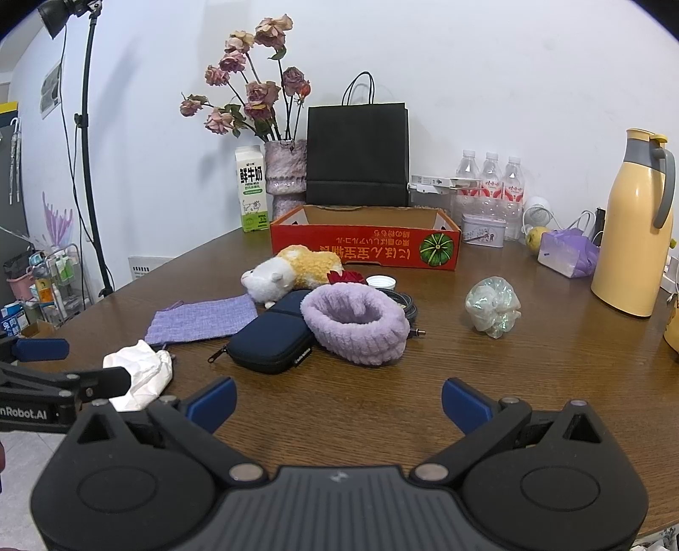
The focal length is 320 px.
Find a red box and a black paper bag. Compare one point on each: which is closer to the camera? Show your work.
Red box: pixel (387, 236), depth ≈ 50.5 cm
Black paper bag: pixel (357, 146), depth ≈ 68.9 cm
Comparison: 50.5 < 68.9
Closer to the camera: red box
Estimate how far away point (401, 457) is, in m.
0.197
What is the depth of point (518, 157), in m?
0.665
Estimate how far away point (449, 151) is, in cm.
72.1
